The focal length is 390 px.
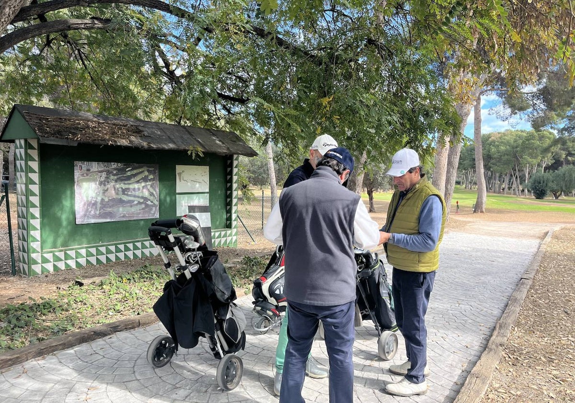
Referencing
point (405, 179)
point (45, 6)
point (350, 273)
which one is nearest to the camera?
point (350, 273)

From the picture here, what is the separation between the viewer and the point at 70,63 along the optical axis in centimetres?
982

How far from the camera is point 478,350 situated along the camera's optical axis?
4.38 metres

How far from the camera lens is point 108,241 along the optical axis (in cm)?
821

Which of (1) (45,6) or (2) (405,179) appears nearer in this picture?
(2) (405,179)

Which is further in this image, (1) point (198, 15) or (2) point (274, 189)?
(2) point (274, 189)

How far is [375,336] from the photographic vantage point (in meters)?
4.74

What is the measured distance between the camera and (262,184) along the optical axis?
128 ft

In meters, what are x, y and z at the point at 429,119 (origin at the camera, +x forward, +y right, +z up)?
(6.15, 2.24, 1.30)

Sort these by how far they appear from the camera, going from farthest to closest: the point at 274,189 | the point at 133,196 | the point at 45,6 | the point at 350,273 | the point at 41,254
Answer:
the point at 274,189, the point at 133,196, the point at 41,254, the point at 45,6, the point at 350,273

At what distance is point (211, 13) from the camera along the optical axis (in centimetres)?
623

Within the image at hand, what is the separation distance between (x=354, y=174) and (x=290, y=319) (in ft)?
22.0

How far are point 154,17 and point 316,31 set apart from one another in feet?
8.97

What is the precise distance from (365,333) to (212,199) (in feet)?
21.0

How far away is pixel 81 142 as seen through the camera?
6.91m

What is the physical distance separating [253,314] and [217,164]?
572 centimetres

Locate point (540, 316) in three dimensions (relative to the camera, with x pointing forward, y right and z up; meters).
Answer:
(5.59, 3.64, -1.66)

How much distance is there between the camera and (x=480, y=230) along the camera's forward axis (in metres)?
17.9

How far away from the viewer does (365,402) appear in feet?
10.6

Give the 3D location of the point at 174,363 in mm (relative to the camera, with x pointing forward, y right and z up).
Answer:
(3859, -1122, -1610)

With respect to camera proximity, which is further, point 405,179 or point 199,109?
point 199,109

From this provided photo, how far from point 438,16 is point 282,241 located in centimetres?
371

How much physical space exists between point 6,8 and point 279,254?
13.9ft
